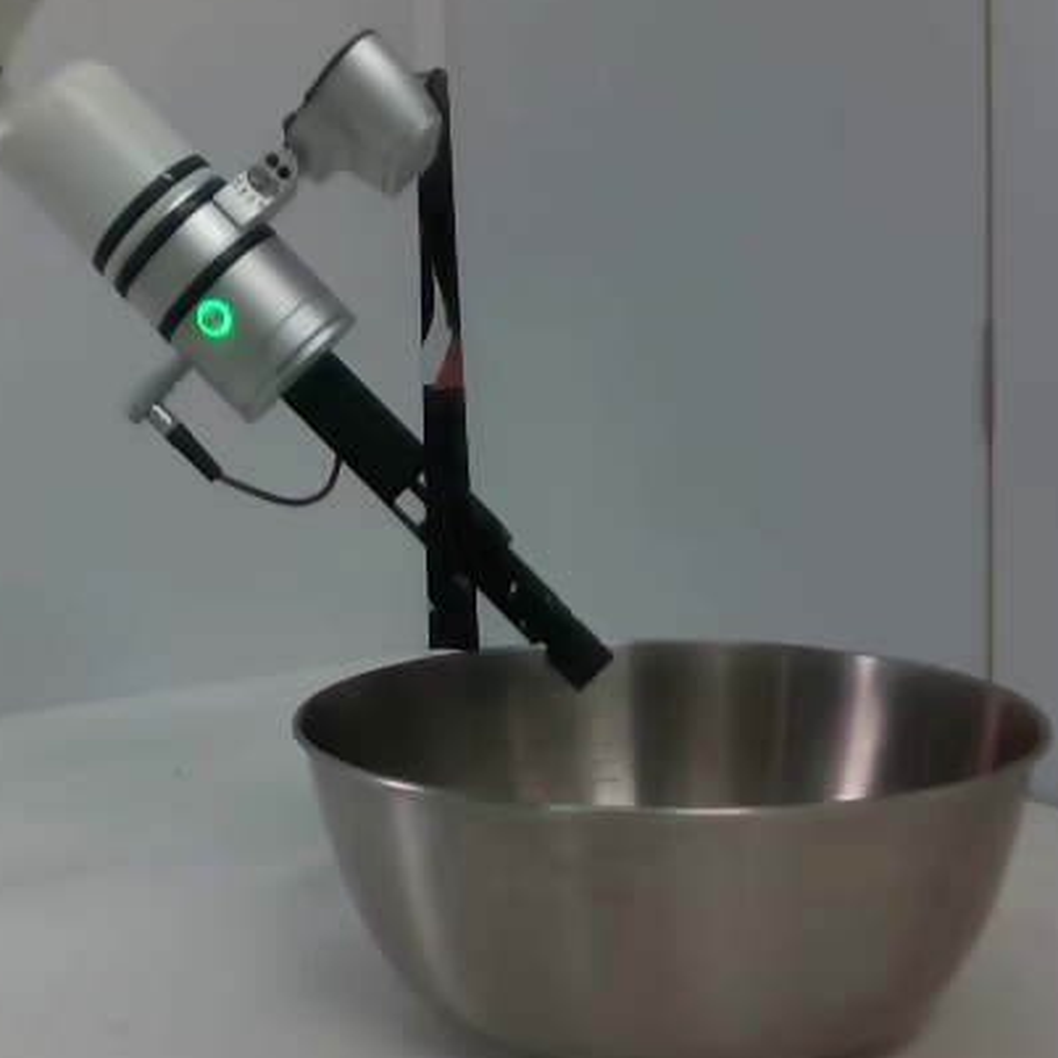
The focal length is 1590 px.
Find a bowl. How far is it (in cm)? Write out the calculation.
Position in the image: (693, 898)
Edge pixels: (340, 861), (1006, 861)
Apparent span = 1006 - 340 = 666 px
True span ~ 18.1 cm
Distance from the camera = focal length * true span / apparent span = 1590 * 18.1 / 666 = 43.2 cm
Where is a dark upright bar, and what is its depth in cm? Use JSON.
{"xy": [448, 346], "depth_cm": 105.0}
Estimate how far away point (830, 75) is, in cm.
73.3
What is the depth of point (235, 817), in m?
0.71
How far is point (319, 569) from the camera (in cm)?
102.0
